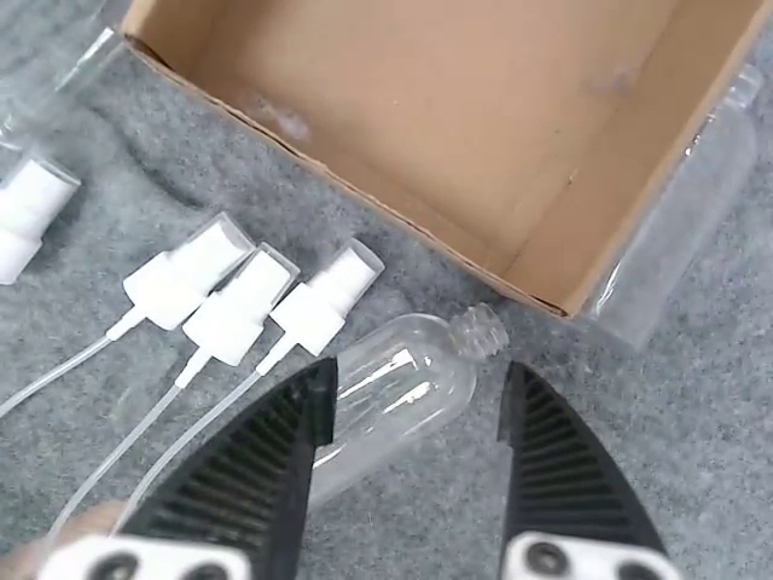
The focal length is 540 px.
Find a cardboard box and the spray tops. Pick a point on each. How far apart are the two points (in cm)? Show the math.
Cardboard box: pixel (423, 98), depth ≈ 20.6 cm
Spray tops: pixel (231, 308), depth ≈ 19.0 cm
Gap across the image ≈ 10.4 cm
Depth gap = 20.6 - 19.0 = 1.6 cm
Total distance = √(gap across the image² + depth gap²) = √(10.4² + 1.6²) = 10.5 cm
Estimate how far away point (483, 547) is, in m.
0.237
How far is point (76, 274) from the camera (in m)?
0.194
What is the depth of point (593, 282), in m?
0.170
